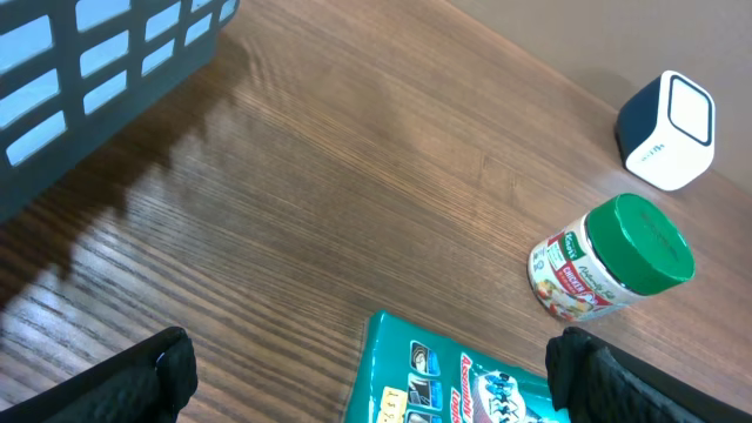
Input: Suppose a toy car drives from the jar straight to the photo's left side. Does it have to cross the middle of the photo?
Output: yes
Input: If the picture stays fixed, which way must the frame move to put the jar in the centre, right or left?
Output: right
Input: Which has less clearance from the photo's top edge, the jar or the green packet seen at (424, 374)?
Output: the jar
